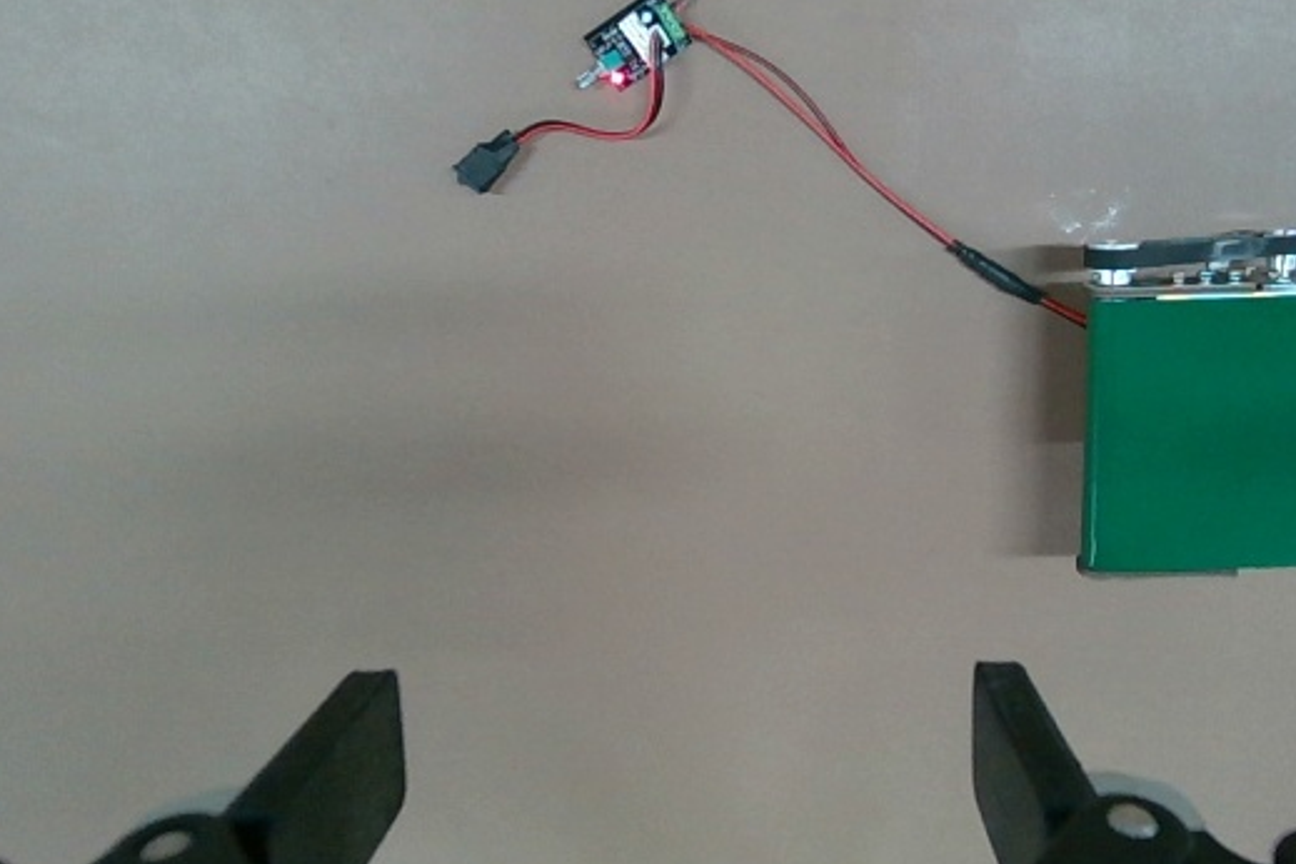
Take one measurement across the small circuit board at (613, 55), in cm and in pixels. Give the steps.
True span ≈ 6.3 cm
Endpoints: (580, 78), (676, 14)
Span in pixels = √((676 - 580)² + (78 - 14)²) = 115 px
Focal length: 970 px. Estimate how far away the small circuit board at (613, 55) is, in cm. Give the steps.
Depth = focal length × true span / span in pixels = 970 × 6.3 / 115 = 53.1 cm
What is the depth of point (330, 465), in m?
0.59
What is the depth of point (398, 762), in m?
0.15
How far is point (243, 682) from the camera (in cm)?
61.8
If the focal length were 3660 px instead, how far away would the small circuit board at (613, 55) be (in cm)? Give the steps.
Depth = focal length × true span / span in pixels = 3660 × 6.3 / 115 = 200.5 cm
